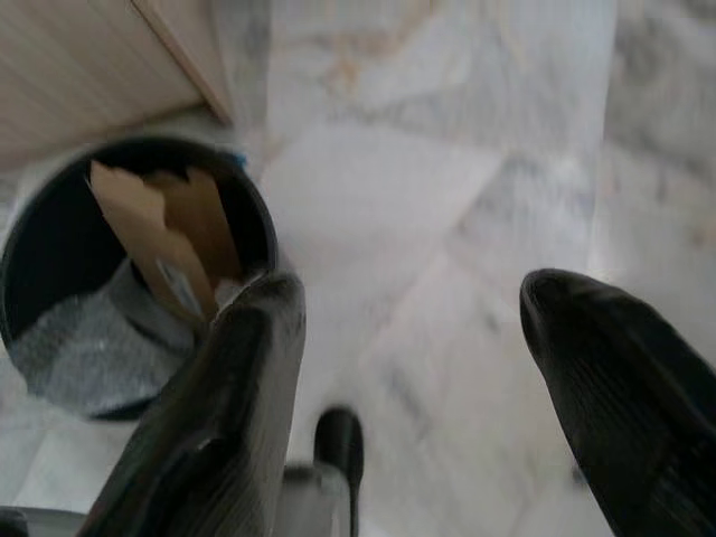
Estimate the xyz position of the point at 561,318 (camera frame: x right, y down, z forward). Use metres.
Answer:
(0.037, 0.010, 0.081)

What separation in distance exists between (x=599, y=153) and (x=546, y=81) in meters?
0.140

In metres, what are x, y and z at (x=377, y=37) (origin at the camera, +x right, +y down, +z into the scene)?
(0.036, -0.368, 0.733)

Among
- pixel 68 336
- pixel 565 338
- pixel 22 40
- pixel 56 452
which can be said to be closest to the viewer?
pixel 565 338

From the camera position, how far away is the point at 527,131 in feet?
2.298

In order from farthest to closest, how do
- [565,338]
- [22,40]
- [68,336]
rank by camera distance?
[22,40], [68,336], [565,338]

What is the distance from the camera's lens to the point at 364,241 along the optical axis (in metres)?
0.686

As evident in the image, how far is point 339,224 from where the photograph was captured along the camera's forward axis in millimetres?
692

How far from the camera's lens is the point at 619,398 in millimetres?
66

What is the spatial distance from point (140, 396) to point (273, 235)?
198 millimetres

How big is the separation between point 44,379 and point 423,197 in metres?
0.522

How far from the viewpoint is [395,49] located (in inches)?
28.64

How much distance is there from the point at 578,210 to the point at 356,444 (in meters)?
0.470

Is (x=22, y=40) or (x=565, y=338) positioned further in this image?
(x=22, y=40)

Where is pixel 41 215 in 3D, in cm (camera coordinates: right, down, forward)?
(-34.2, -5.4, 49.6)

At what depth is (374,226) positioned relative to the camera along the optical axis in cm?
68.9

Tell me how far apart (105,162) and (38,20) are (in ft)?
0.604

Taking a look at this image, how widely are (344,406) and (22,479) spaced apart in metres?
0.483

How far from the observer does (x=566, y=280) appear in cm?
8.4

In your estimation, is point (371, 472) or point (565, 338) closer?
point (565, 338)

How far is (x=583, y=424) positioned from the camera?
3.04 inches

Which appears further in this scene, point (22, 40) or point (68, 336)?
point (22, 40)

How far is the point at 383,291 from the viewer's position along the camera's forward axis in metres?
0.671
